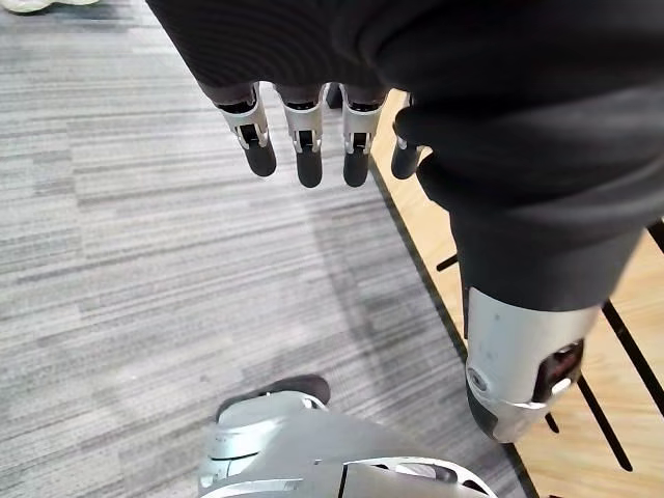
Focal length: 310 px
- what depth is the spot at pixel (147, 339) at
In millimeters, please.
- 529 mm
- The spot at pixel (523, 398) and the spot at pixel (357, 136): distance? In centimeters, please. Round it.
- 13 cm
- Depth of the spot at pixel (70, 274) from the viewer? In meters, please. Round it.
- 0.53 m
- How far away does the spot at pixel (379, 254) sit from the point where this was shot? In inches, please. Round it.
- 29 in
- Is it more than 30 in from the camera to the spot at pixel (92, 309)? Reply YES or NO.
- NO
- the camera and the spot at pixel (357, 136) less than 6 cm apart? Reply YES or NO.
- NO
